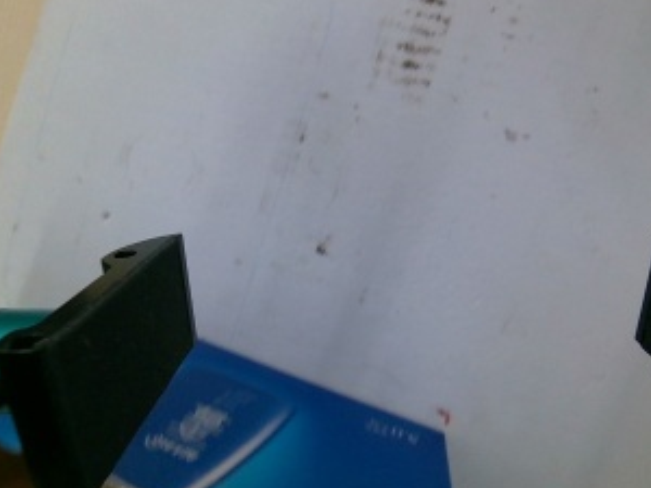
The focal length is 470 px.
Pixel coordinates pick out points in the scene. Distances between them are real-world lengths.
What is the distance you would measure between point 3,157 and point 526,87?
37.0 cm

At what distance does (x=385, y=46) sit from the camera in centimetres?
31.0

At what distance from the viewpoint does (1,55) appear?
0.371 m

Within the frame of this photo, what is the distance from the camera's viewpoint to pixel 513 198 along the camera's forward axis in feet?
0.966

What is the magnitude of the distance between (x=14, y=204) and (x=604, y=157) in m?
0.409

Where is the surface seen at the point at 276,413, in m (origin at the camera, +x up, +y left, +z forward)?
(-0.093, 0.026, 0.264)

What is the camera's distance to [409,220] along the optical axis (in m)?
0.307

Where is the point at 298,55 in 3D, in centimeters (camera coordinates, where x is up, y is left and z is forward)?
(12.8, 1.8, 32.1)

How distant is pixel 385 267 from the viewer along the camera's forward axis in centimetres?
31.0

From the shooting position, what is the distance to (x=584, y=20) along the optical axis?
28.6cm

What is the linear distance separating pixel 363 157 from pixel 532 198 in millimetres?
114

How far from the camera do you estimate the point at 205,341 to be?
332 millimetres

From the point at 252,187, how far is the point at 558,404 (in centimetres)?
24.7

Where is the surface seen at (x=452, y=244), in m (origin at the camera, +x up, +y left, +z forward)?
(0.000, -0.083, 0.302)

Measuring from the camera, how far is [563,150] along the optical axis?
288 millimetres

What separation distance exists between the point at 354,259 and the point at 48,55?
0.265 meters

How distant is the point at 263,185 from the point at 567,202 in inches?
7.89

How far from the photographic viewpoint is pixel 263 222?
32.5 cm

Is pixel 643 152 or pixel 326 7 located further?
pixel 326 7

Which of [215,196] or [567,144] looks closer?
[567,144]
